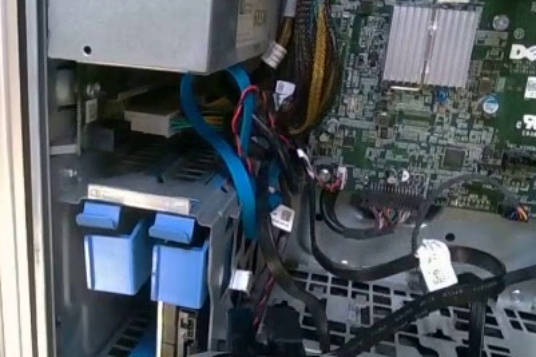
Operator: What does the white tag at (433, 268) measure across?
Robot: I'd put it at 1.4 cm.
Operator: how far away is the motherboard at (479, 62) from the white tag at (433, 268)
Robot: Somewhere around 13.0 cm.
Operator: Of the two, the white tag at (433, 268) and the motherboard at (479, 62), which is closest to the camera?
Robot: The closer one is the white tag.
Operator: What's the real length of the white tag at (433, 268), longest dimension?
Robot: Around 2.0 cm, longest side.
